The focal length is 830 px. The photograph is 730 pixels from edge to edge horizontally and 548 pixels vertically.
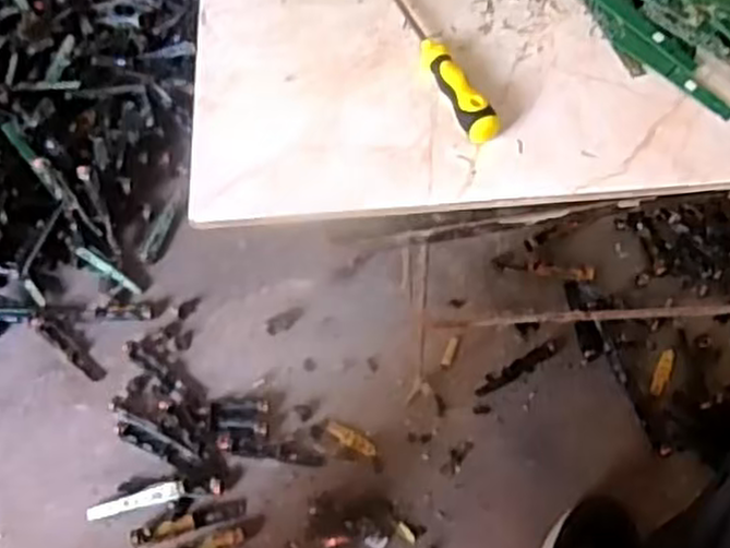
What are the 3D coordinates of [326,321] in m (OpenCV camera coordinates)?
(-0.039, 0.054, 0.948)

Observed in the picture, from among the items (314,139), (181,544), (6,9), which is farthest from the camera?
(6,9)

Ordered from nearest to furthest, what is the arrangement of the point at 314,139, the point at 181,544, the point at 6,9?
the point at 314,139
the point at 181,544
the point at 6,9

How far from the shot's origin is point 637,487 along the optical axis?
2.711 ft

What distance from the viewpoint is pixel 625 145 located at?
1.673 ft

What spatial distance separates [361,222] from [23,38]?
2.481 ft

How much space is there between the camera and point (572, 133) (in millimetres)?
515

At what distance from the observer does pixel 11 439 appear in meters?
0.896

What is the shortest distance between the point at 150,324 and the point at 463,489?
38.5 centimetres

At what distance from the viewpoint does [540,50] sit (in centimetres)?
54.6

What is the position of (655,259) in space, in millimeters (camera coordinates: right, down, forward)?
(341, -17, 945)

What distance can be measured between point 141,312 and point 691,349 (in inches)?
23.97

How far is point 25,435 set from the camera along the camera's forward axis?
0.898 m

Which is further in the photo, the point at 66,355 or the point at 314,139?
the point at 66,355

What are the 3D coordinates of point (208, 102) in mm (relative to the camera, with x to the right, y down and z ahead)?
(-94, -106, 533)

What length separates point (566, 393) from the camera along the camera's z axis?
880 mm

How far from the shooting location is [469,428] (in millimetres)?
871

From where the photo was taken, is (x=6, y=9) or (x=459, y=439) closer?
(x=459, y=439)

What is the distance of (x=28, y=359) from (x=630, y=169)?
0.691 meters

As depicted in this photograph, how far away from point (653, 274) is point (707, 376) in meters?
0.135

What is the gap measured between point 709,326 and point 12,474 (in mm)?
750

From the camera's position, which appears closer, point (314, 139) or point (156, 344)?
point (314, 139)

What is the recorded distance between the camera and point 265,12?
573mm
